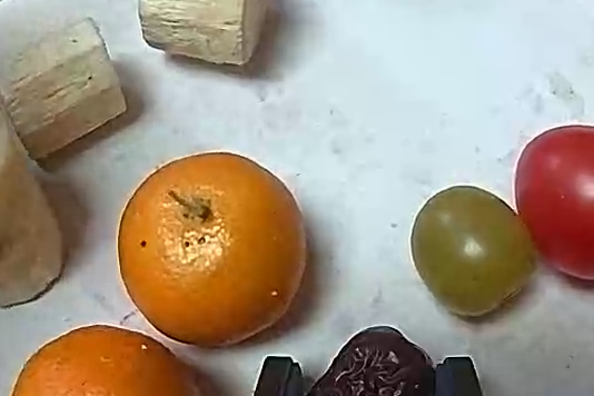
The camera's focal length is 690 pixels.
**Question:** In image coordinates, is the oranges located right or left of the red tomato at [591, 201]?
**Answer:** Left.

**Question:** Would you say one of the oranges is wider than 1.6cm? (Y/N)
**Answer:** Y.

